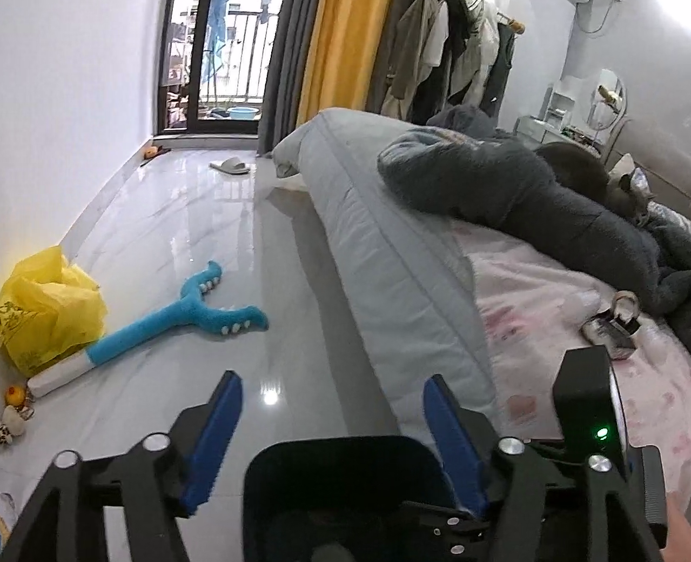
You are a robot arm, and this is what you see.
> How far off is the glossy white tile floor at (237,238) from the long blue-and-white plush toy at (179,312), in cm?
Approximately 44.9cm.
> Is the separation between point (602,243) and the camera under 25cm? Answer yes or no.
No.
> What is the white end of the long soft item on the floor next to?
It is next to a yellow plastic bag.
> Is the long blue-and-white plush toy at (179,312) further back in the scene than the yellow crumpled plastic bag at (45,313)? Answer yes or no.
Yes.
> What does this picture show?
It shows a bedroom with a bed on the right, a shiny pale tiled floor leading to a glass door, and black and blue gripper parts in the foreground.
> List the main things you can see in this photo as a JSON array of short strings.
["bed", "grey bedding", "pink patterned sheet", "yellow plastic bag", "blue and white plush toy", "tiled floor", "grey curtain", "yellow curtain", "hanging clothes", "glass door", "slippers", "mirror", "black gripper parts", "black bin-like container"]
